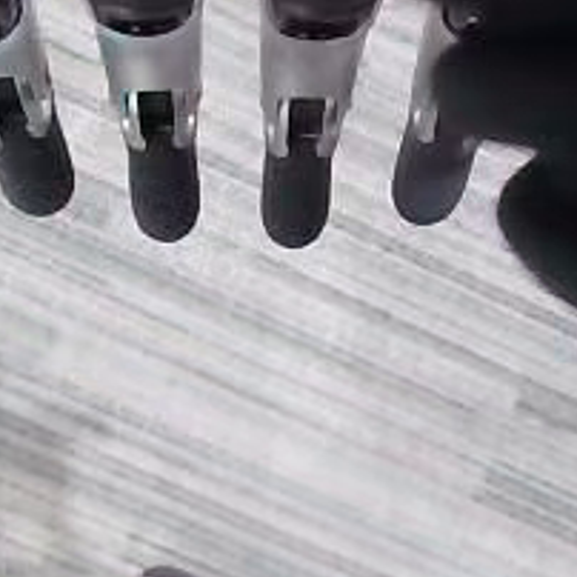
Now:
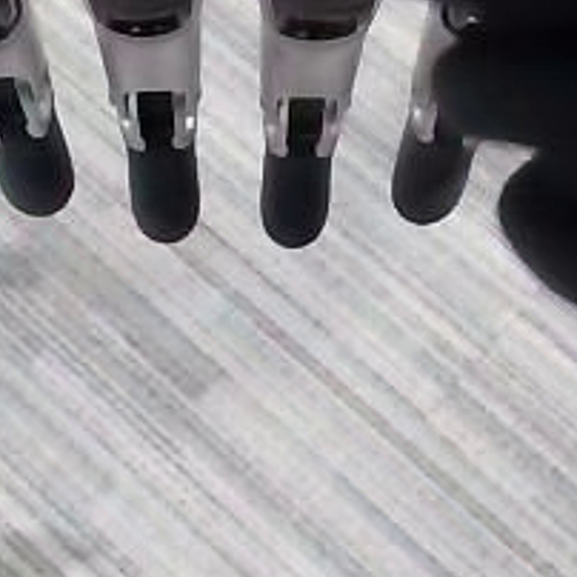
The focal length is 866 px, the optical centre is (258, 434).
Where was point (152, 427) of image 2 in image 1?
[72, 268]
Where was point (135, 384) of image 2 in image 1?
[41, 232]
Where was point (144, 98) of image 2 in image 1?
on the gripper
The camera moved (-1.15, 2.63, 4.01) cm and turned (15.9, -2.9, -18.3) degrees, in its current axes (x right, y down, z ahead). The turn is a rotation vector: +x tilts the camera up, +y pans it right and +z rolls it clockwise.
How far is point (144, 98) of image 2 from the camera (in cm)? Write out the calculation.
Same point in image 1: it moves with the camera, so can't triangulate
Depth ≈ 16.2 cm
